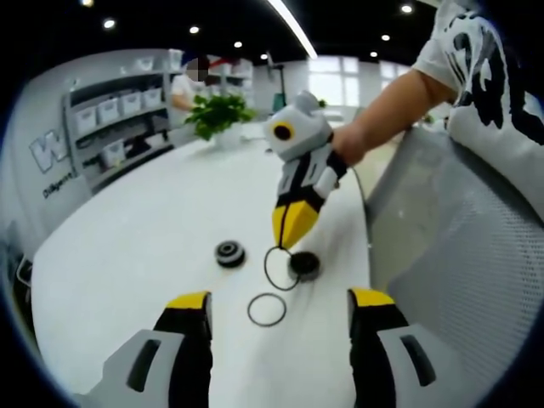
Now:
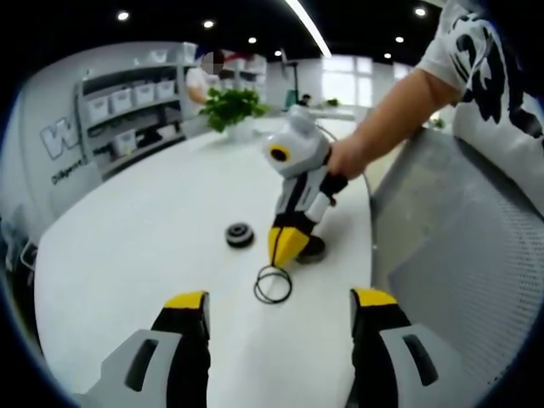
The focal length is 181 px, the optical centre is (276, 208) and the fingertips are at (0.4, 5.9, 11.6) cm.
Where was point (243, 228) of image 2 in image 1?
[233, 247]
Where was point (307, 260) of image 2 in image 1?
[302, 279]
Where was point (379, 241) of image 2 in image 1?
[375, 247]
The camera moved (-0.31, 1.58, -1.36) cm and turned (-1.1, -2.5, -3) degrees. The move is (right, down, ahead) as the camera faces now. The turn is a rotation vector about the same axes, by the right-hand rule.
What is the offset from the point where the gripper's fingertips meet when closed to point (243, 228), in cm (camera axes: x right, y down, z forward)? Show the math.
Same point in image 1: (233, 247)
Lens distortion: small
Without the rotation = (233, 247) rotated by (1.1, 2.5, 3) degrees = (240, 241)
Shift in y = 241 − 228 = 13 px
Pixels from centre = 241 − 208 = 33 px
Depth = (focal length × move down − pixels from centre × move ahead) / shift = (181 × 1.58 − 33 × (-1.36)) / 13 = (285.98 − (-44.88)) / 13 = 330.86 / 13 = 25.5 cm
Right of the camera = (x − centre x) × depth / focal length = (243 − 276) × 25.5 / 181 = -4.6 cm
Down from the camera = (y − centre y) × depth / focal length = (228 − 208) × 25.5 / 181 = 2.8 cm
From the fingertips = (right, down, depth) − fingertips = (-4.6, 2.8, 25.5) − (0.4, 5.9, 11.6) = (-5.0, -3.1, 13.9) cm
If I closed now, would that point be between the fingertips? no
